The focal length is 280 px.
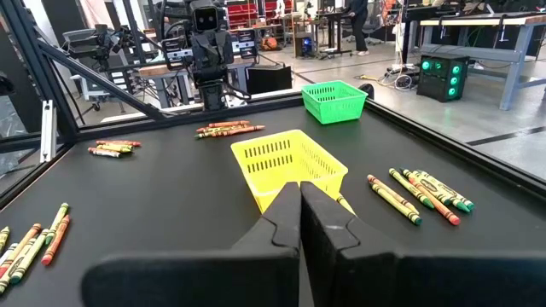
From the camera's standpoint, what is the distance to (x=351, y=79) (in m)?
3.978

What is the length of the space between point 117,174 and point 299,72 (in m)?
4.415

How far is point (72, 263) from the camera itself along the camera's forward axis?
1.008 ft

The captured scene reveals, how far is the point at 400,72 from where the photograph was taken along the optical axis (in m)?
3.889

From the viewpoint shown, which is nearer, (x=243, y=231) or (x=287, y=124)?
(x=243, y=231)

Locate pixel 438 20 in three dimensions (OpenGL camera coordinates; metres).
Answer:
(1.975, 1.570, -3.252)

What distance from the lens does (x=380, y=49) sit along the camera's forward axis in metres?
5.363

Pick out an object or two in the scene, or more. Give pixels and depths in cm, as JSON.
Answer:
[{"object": "yellow basket", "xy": [288, 161], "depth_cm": 44.9}]

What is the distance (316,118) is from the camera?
0.648m

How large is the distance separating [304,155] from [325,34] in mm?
5752

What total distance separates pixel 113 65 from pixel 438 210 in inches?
89.12

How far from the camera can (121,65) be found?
76.18 inches

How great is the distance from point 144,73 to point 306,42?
4.000m

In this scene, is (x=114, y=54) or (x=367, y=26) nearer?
(x=114, y=54)

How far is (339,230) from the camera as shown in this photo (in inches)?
2.71

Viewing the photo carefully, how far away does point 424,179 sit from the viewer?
0.371 metres

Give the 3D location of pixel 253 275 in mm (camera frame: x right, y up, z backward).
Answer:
(-2, -17, -37)

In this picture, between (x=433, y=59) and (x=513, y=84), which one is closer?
(x=513, y=84)
